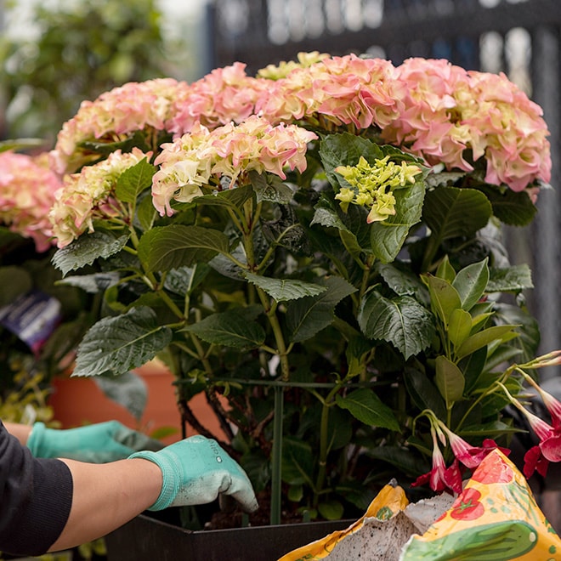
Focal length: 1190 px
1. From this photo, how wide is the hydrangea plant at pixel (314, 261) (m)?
about 0.739 m
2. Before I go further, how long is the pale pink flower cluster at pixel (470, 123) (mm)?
about 229 mm
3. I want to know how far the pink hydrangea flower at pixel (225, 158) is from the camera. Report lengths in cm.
about 140.8 cm
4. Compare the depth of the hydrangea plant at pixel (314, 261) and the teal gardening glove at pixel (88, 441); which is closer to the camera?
the hydrangea plant
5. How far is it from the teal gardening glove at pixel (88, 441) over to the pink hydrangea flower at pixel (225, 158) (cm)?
about 72.6 cm
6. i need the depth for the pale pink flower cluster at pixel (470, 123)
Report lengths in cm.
about 157.2 cm
